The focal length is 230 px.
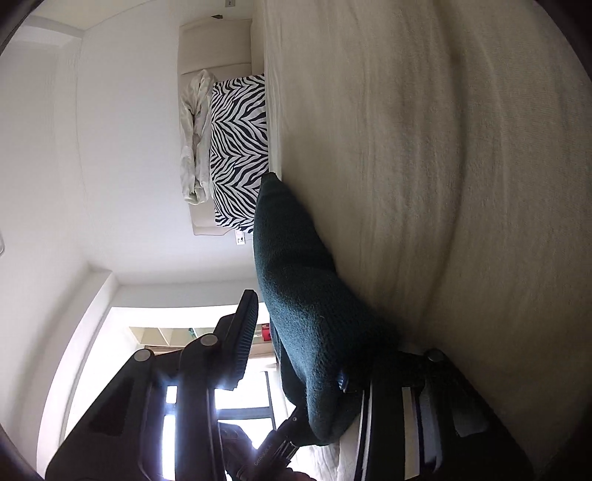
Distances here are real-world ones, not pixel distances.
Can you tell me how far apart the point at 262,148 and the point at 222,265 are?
1798 mm

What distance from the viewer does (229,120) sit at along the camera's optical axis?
612mm

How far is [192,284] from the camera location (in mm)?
2258

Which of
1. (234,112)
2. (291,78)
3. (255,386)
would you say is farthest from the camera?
(255,386)

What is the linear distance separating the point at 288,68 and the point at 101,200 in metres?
2.321

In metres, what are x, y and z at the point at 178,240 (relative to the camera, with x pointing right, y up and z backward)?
(-1.046, -0.028, -2.000)

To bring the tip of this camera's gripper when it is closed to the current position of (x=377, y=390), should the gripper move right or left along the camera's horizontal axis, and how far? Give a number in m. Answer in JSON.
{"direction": "right", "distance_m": 0.026}

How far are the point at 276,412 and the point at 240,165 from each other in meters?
2.354

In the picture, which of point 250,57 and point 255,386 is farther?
point 255,386

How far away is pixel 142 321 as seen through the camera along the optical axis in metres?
1.976

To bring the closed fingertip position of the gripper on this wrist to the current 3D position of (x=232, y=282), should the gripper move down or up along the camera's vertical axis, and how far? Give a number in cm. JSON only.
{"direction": "down", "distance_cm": 43.5}

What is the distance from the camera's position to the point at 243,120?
0.585m

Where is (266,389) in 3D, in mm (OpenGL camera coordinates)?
(-254, -1700, -2155)

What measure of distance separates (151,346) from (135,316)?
571 mm

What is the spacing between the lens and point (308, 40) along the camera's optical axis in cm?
11.7

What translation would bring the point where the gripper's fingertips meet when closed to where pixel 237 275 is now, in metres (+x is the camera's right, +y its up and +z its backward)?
(-0.532, -0.363, -2.192)

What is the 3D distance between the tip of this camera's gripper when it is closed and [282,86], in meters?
0.260

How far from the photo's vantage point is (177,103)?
1.416 m

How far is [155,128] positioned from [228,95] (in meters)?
1.342

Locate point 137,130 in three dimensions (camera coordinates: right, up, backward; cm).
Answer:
(-126.1, 89.1, -144.1)

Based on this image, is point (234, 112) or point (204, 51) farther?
point (204, 51)

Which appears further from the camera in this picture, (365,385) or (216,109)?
(216,109)

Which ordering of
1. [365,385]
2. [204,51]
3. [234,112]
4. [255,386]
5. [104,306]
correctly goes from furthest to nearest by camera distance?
1. [255,386]
2. [104,306]
3. [204,51]
4. [234,112]
5. [365,385]

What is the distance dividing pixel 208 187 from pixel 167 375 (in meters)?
0.963

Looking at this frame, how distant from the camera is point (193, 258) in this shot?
212.6 centimetres

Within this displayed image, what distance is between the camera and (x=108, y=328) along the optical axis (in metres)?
1.697

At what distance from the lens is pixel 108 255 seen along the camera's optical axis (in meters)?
1.918
